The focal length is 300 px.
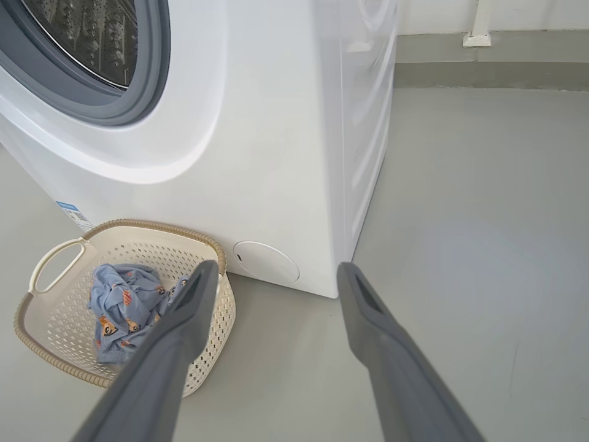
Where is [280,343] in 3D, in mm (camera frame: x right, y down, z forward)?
(-20, 182, 456)

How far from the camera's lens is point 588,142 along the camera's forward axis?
0.66m

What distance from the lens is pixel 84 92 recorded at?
0.38 meters

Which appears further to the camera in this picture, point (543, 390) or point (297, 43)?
point (543, 390)

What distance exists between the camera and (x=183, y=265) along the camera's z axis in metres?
0.51

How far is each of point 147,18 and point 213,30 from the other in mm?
68

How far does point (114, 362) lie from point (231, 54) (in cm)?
44.0

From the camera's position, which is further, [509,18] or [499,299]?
[509,18]

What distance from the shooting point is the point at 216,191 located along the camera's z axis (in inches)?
14.56

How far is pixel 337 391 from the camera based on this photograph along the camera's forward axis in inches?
15.77

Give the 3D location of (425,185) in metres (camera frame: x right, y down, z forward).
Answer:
(0.266, -0.073, 0.644)

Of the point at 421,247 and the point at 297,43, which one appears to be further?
the point at 421,247

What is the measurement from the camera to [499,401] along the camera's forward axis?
370 millimetres

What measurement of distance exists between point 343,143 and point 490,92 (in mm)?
760

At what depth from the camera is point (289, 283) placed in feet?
1.55

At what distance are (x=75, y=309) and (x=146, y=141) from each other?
317 mm

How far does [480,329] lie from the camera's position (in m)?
0.43

